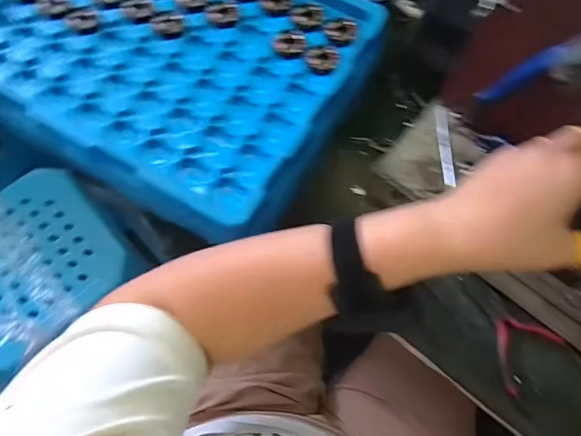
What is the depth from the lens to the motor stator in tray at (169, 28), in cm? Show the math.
Edge pixels: (150, 26), (185, 26)
True size across the view ~ 3.4 cm
Apparent size = 185 - 150 = 35 px
Focal length ~ 420 px
Distance from the camera = focal length * true size / apparent size = 420 * 3.4 / 35 = 40.8 cm
